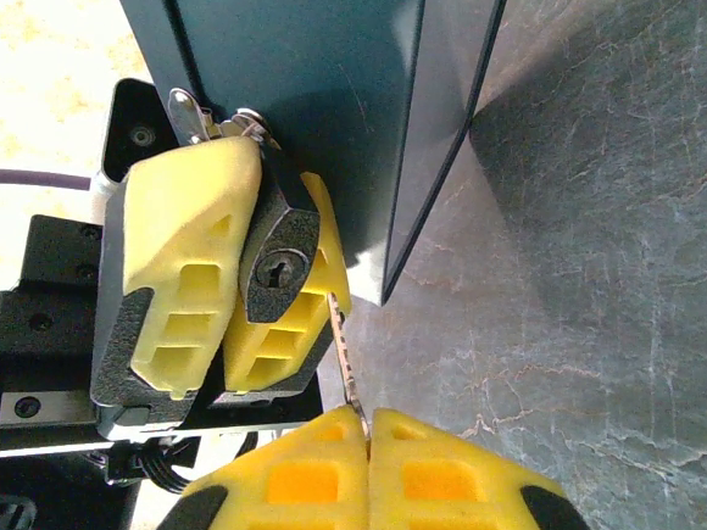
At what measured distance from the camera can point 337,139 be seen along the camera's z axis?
11.2cm

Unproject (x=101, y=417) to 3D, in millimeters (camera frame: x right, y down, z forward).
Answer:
(-66, 40, 128)

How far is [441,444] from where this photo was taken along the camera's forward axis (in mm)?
76

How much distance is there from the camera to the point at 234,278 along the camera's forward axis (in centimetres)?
10.9

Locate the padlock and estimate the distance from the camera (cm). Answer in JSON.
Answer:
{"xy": [282, 254], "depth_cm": 10.4}

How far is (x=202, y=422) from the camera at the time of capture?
0.142 m

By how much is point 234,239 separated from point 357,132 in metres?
0.036

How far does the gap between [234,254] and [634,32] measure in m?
0.143

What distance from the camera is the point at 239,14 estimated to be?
0.096 metres

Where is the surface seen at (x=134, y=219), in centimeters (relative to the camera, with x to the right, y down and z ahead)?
(-4.8, -1.0, 10.6)

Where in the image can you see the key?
(341, 346)

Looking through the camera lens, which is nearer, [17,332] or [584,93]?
[17,332]

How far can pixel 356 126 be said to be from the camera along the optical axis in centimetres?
10.5

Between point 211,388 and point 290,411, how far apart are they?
0.032 m

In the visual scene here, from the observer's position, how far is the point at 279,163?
0.106m

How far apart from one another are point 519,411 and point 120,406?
0.428ft

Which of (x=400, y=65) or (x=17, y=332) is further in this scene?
(x=17, y=332)

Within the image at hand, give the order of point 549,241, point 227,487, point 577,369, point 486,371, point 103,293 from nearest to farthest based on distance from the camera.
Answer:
point 227,487, point 103,293, point 577,369, point 549,241, point 486,371

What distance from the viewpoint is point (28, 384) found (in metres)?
0.136
